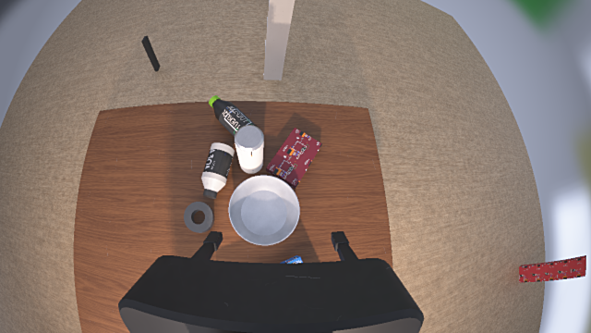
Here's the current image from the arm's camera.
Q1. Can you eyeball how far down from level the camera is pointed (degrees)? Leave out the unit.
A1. 68

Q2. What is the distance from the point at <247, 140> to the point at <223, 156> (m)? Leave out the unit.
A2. 0.10

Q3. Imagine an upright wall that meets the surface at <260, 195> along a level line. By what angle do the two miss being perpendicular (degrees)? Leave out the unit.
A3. 1

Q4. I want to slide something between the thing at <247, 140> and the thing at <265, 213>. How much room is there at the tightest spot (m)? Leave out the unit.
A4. 0.02

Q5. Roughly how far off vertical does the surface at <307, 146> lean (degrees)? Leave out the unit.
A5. 90

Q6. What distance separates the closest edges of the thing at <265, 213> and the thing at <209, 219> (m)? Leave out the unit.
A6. 0.04

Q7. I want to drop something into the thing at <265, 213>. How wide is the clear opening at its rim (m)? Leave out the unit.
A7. 0.14

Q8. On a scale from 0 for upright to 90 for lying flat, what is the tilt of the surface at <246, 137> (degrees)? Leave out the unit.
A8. 90

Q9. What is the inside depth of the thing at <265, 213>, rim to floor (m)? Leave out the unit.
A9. 0.04

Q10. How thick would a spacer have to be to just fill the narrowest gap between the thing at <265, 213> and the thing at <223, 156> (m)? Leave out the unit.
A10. 0.03

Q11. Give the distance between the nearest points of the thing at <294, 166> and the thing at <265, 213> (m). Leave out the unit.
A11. 0.02

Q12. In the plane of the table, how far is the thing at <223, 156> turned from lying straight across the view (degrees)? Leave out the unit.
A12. 81

